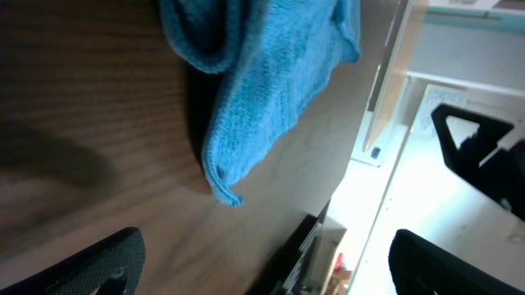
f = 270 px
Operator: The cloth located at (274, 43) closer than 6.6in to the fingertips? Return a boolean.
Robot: true
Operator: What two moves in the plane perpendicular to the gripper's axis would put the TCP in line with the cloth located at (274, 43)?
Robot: right by 0.2in; up by 2.4in
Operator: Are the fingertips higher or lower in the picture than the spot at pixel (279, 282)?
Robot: higher
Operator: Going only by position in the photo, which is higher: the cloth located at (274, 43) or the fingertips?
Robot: the cloth located at (274, 43)
